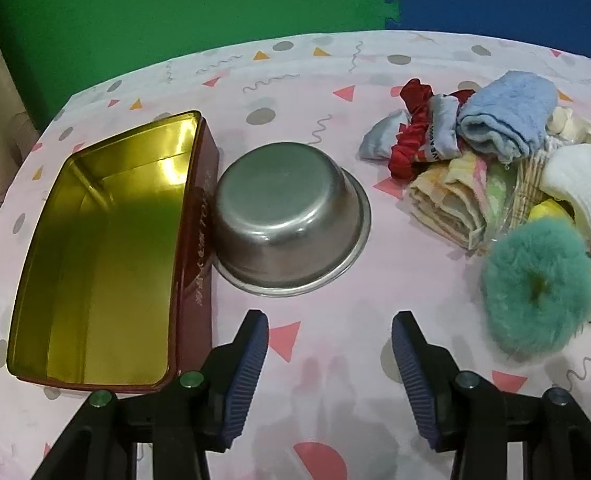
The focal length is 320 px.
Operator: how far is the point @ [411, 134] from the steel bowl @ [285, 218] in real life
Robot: 0.129 metres
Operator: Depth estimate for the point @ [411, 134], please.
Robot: 0.240 metres
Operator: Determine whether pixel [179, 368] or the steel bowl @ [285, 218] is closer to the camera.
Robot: pixel [179, 368]
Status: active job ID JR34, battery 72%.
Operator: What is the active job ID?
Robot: The active job ID is JR34.
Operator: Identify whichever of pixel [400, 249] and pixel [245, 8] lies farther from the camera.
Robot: pixel [245, 8]
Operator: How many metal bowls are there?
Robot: There is one metal bowl.
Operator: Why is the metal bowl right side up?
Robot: It isn't; it's upside down.
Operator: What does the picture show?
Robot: A robot gripper is over a patterned tabletop with an empty gold-lined container, a metal bowl, and a pile of cloths and a fluffy teal item.
